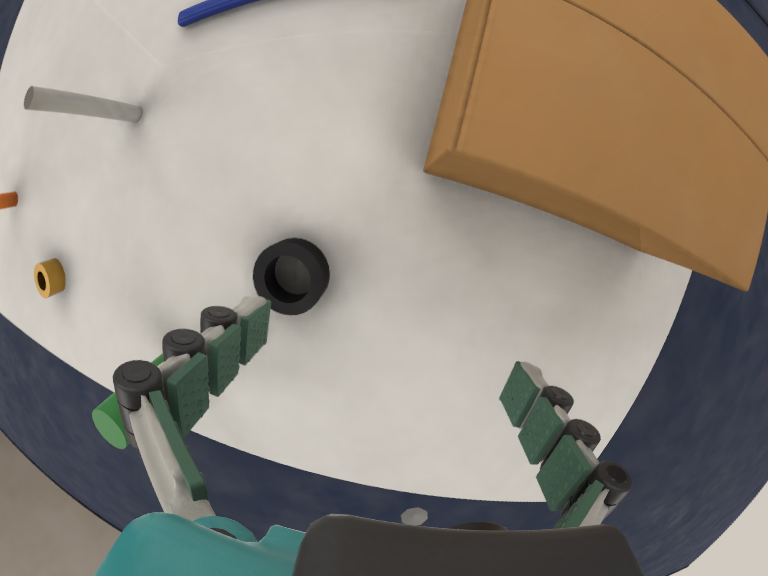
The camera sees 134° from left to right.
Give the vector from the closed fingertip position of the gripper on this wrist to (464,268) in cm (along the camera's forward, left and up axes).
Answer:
(3.1, -4.1, 4.1)

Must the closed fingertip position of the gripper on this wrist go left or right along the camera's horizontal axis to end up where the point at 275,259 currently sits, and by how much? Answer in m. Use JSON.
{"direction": "left", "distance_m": 0.063}

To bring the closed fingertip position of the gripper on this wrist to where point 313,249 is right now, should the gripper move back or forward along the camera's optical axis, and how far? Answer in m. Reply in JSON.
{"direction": "forward", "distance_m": 0.023}

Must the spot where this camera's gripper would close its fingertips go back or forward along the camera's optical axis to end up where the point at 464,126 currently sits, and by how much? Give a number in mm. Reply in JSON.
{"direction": "back", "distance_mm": 73}

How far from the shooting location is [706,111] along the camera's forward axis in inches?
2.46

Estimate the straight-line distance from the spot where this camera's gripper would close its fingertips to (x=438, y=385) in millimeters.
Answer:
69

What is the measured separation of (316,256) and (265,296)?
0.120 feet

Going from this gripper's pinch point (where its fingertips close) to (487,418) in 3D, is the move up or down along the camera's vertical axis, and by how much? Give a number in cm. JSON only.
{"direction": "down", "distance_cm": 5.9}

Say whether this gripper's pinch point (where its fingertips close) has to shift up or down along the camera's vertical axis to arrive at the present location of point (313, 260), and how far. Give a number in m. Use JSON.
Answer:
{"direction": "up", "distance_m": 0.044}

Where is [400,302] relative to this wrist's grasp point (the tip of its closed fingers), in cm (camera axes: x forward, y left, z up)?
(3.8, -0.6, 2.2)

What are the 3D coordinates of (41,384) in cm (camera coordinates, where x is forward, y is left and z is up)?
(24.4, 44.2, -12.5)

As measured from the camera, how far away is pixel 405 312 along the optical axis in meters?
0.19

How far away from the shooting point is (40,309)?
206 mm

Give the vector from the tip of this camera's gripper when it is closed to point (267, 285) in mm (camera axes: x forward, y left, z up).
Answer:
(24, 67, 32)

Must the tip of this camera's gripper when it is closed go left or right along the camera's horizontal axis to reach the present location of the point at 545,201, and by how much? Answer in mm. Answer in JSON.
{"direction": "right", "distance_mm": 60}

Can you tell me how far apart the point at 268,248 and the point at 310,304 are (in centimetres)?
3.7

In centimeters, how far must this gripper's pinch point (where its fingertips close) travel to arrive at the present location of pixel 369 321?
4.5

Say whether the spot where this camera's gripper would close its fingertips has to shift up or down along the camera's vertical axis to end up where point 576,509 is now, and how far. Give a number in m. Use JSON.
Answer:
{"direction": "down", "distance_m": 0.027}

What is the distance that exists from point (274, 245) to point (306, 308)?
37 millimetres

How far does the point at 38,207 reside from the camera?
176 mm
